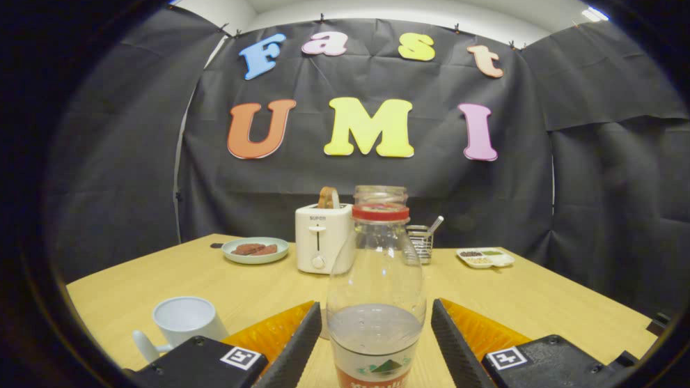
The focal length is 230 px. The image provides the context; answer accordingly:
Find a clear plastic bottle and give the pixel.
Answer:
(376, 305)

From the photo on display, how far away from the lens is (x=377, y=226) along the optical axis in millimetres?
120

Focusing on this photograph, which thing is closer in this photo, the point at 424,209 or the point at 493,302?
the point at 493,302

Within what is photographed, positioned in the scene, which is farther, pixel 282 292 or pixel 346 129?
pixel 346 129

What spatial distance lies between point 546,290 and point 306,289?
1.553 ft

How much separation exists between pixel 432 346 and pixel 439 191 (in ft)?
2.263

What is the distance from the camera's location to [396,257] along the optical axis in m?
0.114

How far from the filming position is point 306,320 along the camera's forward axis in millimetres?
114

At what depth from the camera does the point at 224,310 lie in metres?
0.286

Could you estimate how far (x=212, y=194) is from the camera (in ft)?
2.905

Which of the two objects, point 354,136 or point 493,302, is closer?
point 493,302

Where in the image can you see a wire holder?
(420,241)

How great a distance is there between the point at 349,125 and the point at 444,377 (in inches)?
35.32

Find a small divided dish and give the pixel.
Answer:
(484, 256)

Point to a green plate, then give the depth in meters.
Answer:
[255,249], 0.584 meters

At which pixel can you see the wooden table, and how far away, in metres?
(551, 298), 0.240 metres

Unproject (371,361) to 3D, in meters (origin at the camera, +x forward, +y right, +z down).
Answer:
(0.096, 0.011, 0.109)

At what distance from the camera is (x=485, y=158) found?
2.598 feet

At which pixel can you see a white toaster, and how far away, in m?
[322,237], 0.455 m

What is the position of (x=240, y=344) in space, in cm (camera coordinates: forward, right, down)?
(7.9, -5.5, 8.0)

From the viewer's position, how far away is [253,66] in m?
0.949

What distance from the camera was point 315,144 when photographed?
86.3 cm

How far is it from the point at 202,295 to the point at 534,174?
1.241 meters
